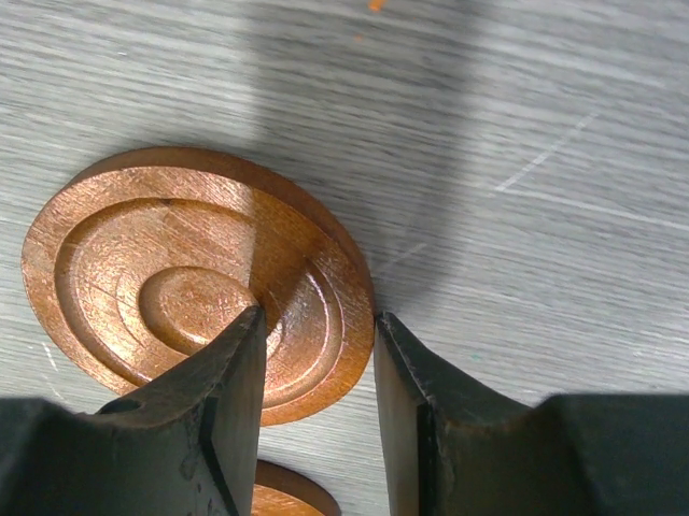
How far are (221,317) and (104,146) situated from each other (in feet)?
0.199

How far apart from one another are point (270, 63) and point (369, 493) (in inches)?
7.87

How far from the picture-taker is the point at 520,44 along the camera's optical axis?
0.102 meters

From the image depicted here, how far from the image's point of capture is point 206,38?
4.13 inches

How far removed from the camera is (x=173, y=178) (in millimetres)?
116

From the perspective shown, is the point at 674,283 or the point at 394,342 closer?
the point at 394,342

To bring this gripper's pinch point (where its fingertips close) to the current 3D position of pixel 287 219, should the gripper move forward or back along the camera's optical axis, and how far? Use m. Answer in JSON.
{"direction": "back", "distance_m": 0.028}

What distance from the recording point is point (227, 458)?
8.6cm

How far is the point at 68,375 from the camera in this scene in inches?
7.21

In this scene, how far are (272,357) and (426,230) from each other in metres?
0.065

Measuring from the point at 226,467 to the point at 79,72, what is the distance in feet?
0.320

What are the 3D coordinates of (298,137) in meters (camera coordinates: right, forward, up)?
(-0.012, 0.118, 0.031)

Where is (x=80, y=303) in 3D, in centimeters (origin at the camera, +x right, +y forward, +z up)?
(-8.4, 14.5, -1.5)

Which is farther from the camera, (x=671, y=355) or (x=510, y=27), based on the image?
(x=671, y=355)

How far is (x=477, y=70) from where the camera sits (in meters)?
0.106

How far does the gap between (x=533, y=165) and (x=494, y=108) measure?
0.062 feet

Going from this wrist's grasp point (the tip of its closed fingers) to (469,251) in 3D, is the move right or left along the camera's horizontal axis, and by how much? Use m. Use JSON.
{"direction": "right", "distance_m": 0.044}

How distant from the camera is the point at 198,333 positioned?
15.4 cm

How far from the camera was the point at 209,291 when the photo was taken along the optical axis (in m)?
0.142

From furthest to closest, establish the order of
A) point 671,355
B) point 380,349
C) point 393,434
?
1. point 671,355
2. point 380,349
3. point 393,434

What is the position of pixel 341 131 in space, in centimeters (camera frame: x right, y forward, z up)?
(-0.1, 11.6, 3.1)

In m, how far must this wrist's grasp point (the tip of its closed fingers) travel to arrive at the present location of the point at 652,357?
0.111

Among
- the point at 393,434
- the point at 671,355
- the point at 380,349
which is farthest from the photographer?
the point at 671,355

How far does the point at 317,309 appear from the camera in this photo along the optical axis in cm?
13.9

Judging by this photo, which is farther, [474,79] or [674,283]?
[674,283]

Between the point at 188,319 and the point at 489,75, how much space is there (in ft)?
0.370

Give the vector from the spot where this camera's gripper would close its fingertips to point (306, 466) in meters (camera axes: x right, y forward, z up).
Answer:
(-0.010, 0.063, -0.076)
